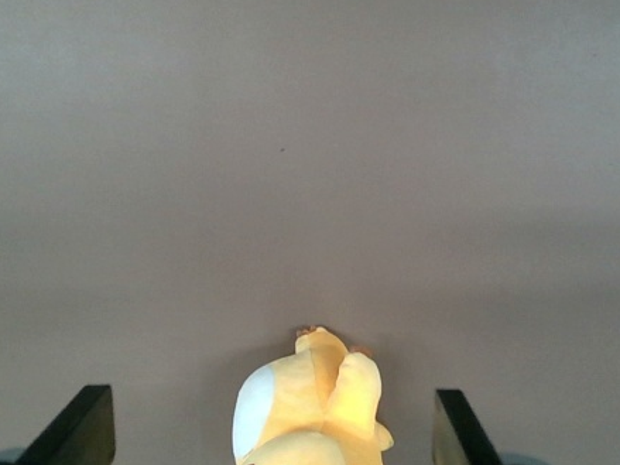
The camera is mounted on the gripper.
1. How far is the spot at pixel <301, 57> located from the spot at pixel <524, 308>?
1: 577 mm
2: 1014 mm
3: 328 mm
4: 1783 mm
3
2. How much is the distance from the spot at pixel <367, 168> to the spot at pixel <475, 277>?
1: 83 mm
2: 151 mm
2
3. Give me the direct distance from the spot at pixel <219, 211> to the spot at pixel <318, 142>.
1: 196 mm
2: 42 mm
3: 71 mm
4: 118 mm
4
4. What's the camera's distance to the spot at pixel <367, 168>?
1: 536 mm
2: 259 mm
1
